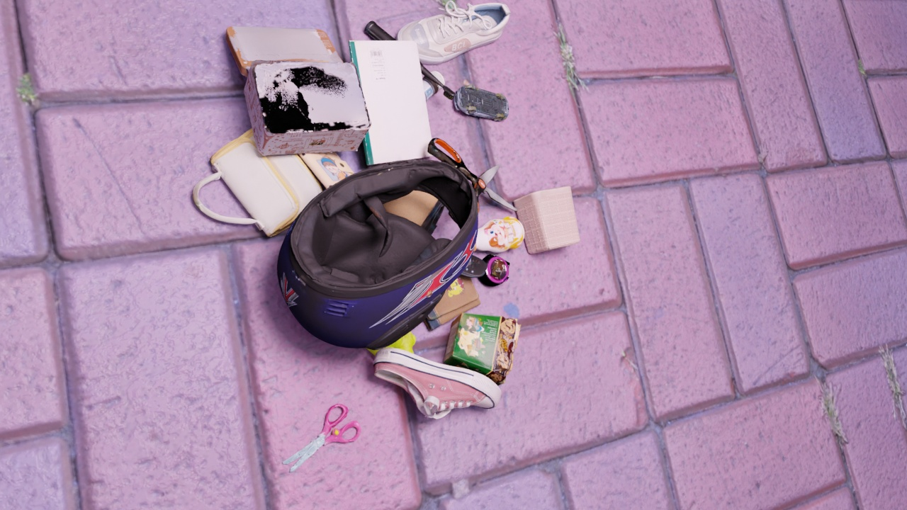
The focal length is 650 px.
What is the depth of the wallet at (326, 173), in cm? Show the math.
Edge pixels: (302, 154), (328, 187)
True size across the view ≈ 7.2 cm
Apparent size = √((328 − 302)² + (187 − 154)²) = 42 px
Depth = focal length × true size / apparent size = 650 × 7.2 / 42 = 111.4 cm
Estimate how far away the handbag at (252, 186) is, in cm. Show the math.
Edge pixels: (212, 155), (303, 209)
True size across the view ≈ 17.2 cm
Apparent size = √((303 − 212)² + (209 − 155)²) = 106 px
Depth = focal length × true size / apparent size = 650 × 17.2 / 106 = 105.5 cm
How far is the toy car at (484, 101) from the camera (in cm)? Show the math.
Edge pixels: (454, 96), (508, 111)
True size across the view ≈ 11.1 cm
Apparent size = √((508 − 454)² + (111 − 96)²) = 56 px
Depth = focal length × true size / apparent size = 650 × 11.1 / 56 = 128.8 cm
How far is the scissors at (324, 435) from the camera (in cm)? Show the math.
Edge pixels: (348, 411), (289, 470)
True size across the view ≈ 13.5 cm
Apparent size = √((348 − 289)² + (470 − 411)²) = 83 px
Depth = focal length × true size / apparent size = 650 × 13.5 / 83 = 105.7 cm
